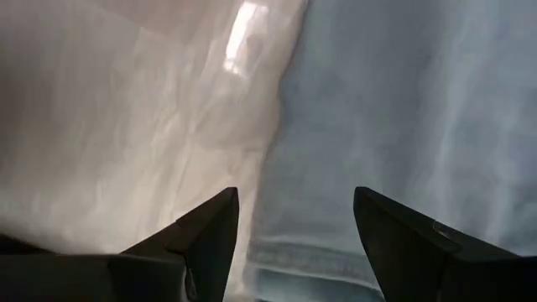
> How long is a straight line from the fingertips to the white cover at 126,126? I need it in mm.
About 117 millimeters.
